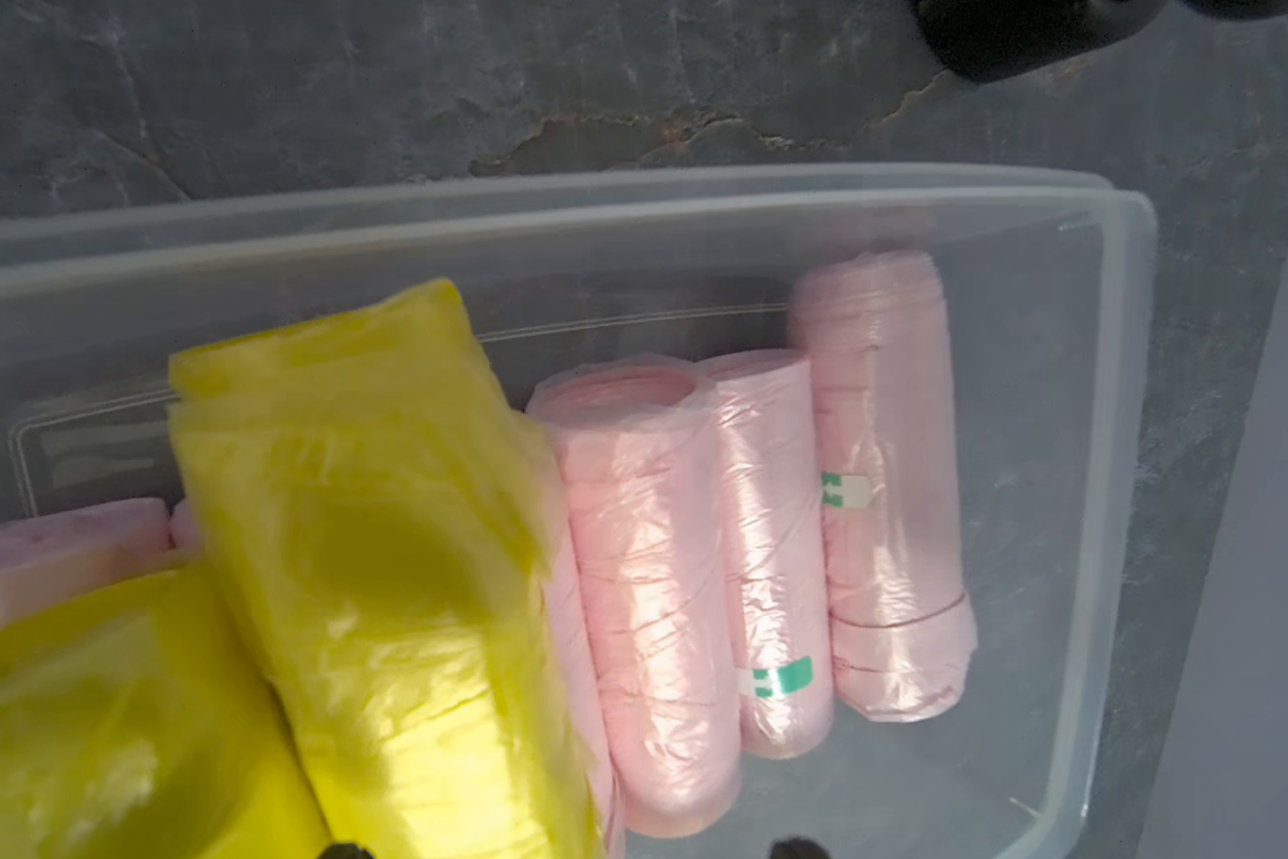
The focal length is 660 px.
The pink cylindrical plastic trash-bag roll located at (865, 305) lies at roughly 19.9 cm from the camera.
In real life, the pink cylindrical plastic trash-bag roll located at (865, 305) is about 14.3 cm long.
